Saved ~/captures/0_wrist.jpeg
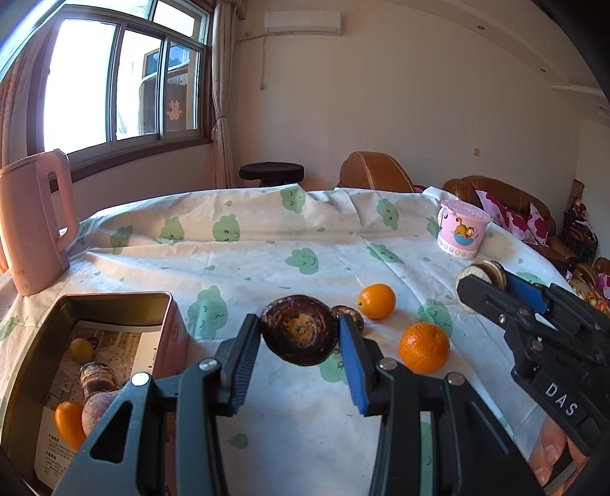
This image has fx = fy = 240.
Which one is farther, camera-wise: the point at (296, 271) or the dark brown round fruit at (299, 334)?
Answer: The point at (296, 271)
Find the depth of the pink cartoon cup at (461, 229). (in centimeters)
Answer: 32.4 cm
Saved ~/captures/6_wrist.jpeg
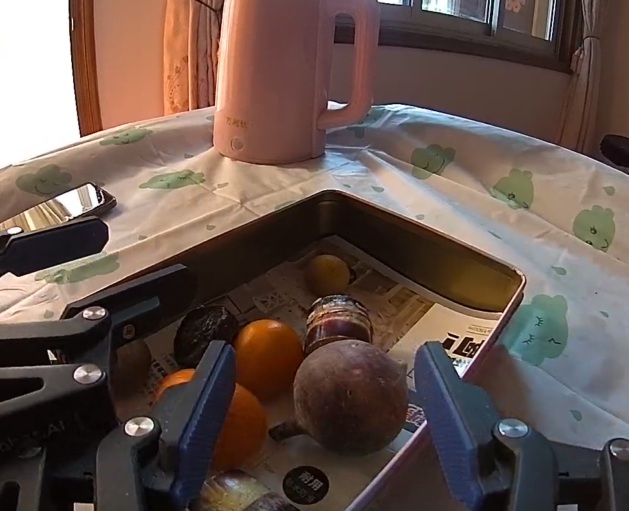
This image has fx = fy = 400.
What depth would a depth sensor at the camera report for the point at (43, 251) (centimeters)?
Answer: 15.0 cm
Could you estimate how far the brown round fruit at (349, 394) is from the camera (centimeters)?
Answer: 13.7 cm
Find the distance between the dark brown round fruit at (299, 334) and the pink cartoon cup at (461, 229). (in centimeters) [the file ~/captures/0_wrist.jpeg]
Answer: 36.0 cm
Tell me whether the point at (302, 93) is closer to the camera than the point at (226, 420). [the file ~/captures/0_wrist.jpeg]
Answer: No
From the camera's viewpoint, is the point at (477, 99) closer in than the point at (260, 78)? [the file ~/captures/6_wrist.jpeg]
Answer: No
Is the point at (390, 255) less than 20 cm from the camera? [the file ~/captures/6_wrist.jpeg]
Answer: No
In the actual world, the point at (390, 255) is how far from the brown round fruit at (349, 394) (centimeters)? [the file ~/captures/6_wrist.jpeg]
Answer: 14.3 cm
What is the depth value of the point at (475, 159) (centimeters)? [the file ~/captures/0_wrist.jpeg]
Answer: 196.4 cm
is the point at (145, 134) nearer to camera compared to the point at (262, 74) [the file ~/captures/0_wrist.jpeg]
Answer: Yes
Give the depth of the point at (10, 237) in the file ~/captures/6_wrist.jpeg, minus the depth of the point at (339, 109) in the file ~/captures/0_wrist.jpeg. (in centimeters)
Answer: -185.2 cm
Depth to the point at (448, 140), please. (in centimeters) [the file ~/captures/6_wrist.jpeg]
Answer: 41.2 cm
